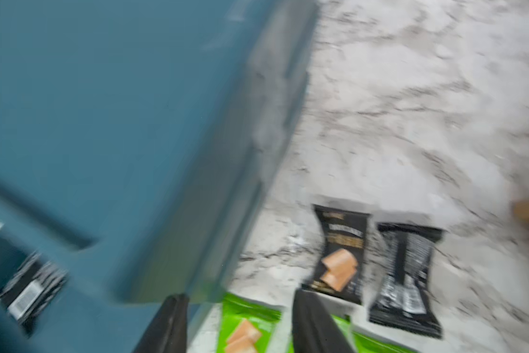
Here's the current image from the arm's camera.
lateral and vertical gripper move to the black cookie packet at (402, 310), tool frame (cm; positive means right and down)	(13.6, 14.7)
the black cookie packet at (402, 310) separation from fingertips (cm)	22.9
